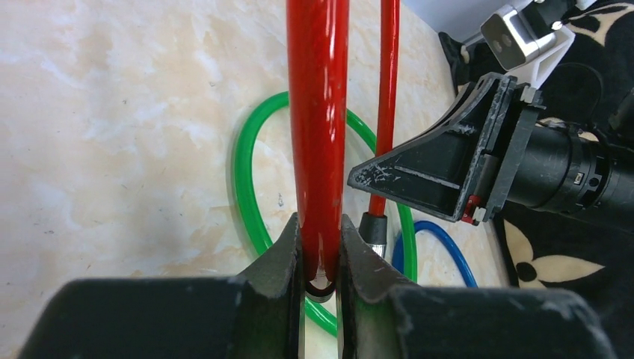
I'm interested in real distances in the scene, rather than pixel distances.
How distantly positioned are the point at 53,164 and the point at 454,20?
79.9 centimetres

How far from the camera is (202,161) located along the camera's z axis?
21.0 cm

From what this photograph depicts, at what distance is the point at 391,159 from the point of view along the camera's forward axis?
23.0 centimetres

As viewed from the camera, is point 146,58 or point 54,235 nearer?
point 54,235

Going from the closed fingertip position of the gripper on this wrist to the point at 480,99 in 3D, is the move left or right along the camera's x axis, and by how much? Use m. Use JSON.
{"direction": "right", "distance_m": 0.103}

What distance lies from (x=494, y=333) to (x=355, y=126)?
0.992ft

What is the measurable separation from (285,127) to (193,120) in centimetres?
8.2

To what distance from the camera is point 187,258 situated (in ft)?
0.604

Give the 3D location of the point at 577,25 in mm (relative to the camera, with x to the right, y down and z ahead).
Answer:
(434, -261, 543)

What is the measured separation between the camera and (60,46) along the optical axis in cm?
17.1

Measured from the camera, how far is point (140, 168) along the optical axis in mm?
181

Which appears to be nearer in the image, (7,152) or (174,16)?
(7,152)

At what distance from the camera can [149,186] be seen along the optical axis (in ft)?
0.595

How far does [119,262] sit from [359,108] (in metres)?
0.283

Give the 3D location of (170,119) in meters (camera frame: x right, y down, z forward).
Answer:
(-0.096, -0.038, 0.203)

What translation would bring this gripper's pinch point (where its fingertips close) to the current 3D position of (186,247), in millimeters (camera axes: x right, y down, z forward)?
(-78, 20, 36)

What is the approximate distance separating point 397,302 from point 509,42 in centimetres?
24.6

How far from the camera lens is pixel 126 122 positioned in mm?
184

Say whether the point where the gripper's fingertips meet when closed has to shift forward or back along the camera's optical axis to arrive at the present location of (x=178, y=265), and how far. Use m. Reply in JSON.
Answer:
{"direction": "forward", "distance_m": 0.030}

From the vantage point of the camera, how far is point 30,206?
0.143m

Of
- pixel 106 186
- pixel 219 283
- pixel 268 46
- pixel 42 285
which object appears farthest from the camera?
pixel 268 46

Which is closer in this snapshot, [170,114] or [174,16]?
[170,114]

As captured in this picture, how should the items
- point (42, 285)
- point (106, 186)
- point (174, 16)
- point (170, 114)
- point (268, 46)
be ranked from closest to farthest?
point (42, 285) < point (106, 186) < point (170, 114) < point (174, 16) < point (268, 46)

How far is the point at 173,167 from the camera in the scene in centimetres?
19.5

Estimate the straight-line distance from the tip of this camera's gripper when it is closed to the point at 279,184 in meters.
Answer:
0.108

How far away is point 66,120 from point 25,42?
0.043 metres

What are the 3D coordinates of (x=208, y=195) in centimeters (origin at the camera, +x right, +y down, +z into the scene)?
(-7.2, 1.0, 20.6)
